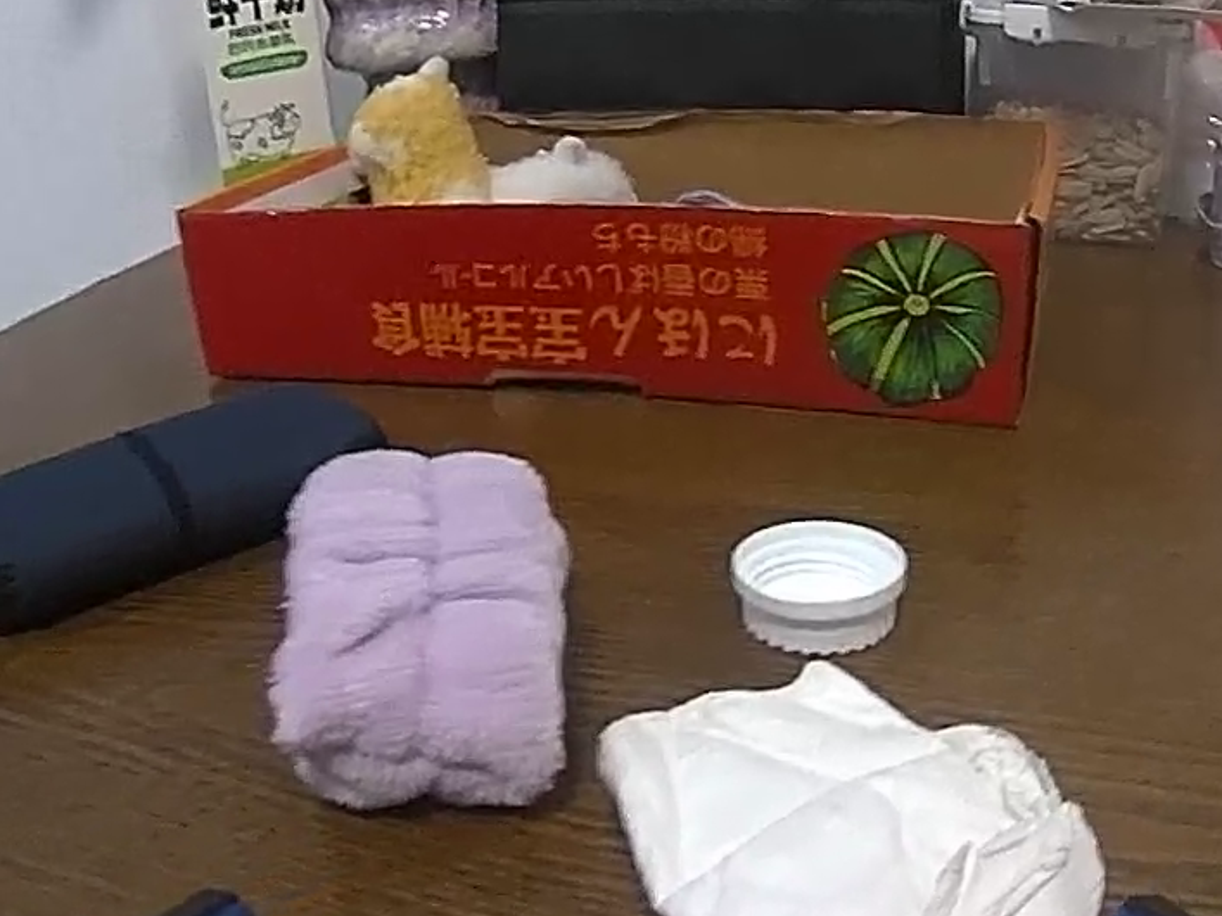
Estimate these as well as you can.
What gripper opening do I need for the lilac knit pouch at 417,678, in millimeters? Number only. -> 54
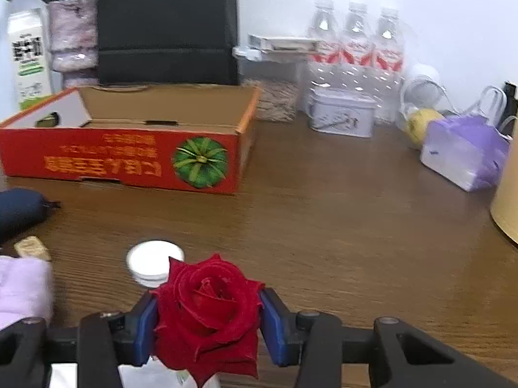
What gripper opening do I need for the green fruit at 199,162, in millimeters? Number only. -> 57
